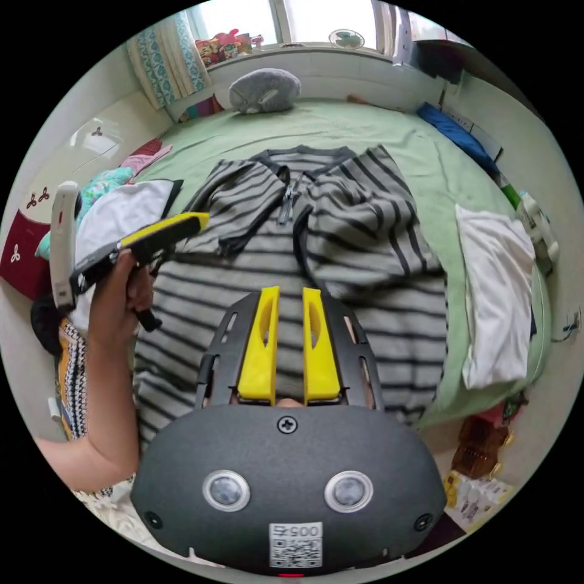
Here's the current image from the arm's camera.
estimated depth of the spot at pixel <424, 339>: 0.203 m.
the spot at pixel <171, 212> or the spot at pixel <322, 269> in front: The spot at pixel <322, 269>.
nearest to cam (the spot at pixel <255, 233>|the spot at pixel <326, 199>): The spot at pixel <326, 199>.
